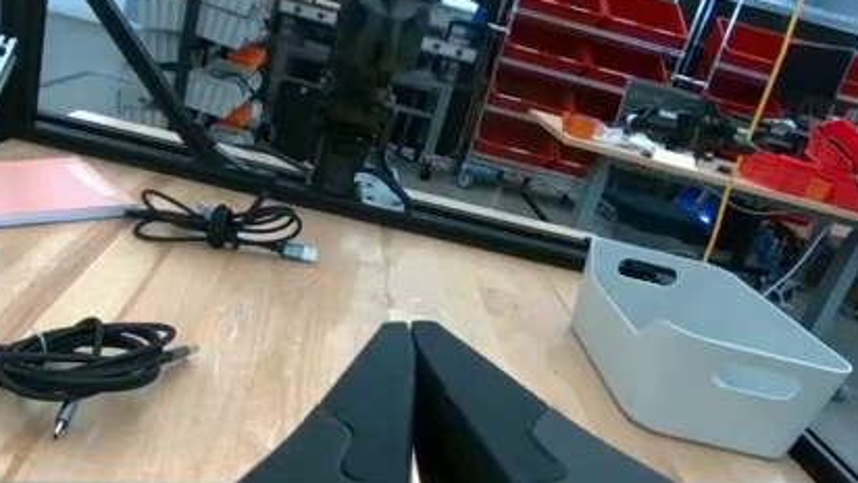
Input: Euclidean distance, fingertips → the grey-white bin at (x=715, y=367) (cm)? No need to be exact.
Output: Roughly 41 centimeters
